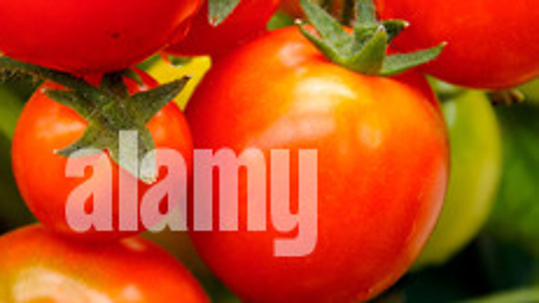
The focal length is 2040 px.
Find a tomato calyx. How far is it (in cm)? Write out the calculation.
Location: (360, 43)
Edge pixels: (297, 24), (425, 64)
Apparent size = √((425 − 297)² + (64 − 24)²) = 134 px
Physical size ≈ 1.4 cm
Distance from the camera = focal length × physical size ÷ apparent size = 2040 × 1.4 ÷ 134 = 21.3 cm
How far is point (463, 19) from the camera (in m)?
0.206
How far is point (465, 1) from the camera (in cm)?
20.6
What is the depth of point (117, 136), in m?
0.195
